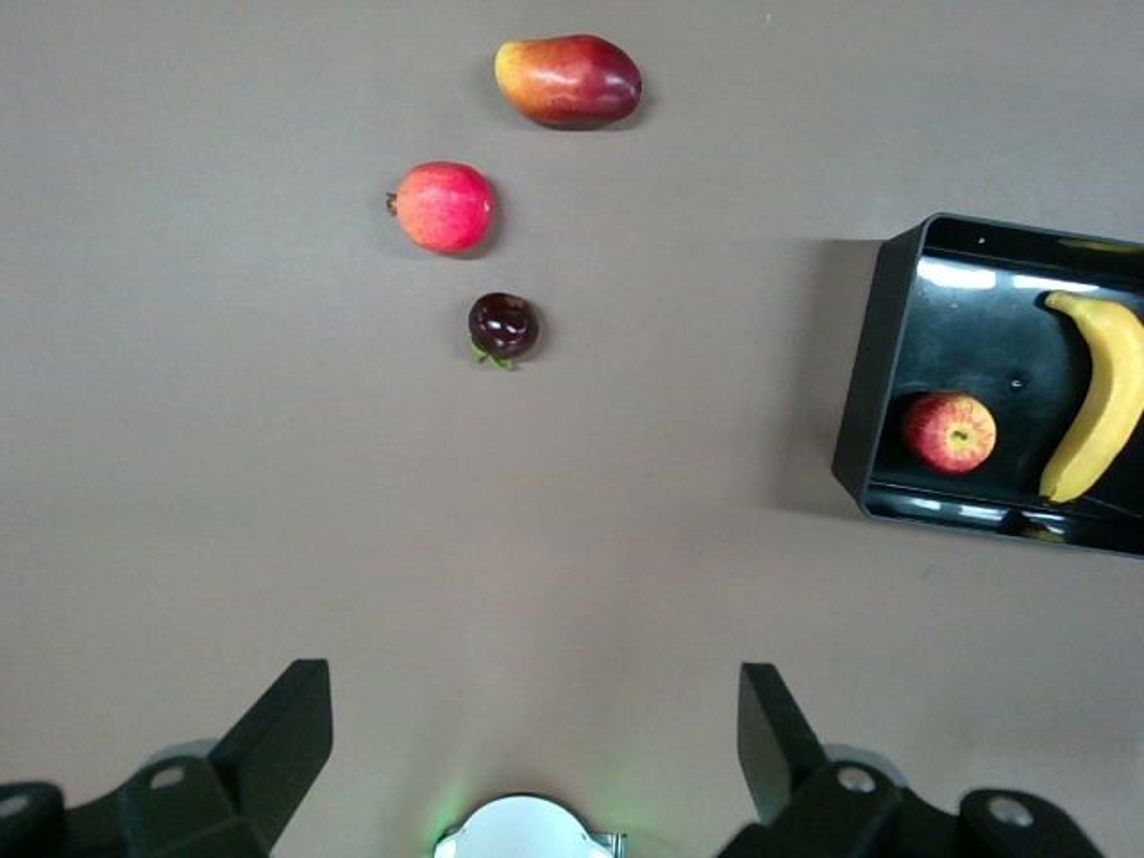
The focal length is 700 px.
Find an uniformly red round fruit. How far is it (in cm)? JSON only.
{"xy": [442, 206], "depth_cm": 55.3}
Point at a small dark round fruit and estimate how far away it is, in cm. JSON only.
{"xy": [503, 326], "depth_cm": 58.7}
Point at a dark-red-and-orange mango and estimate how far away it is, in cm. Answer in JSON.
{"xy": [569, 81], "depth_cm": 55.0}
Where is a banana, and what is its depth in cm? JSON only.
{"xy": [1094, 401], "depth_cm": 60.9}
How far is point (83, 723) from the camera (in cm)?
72.7
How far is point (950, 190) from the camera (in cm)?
61.0
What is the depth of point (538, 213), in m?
0.621
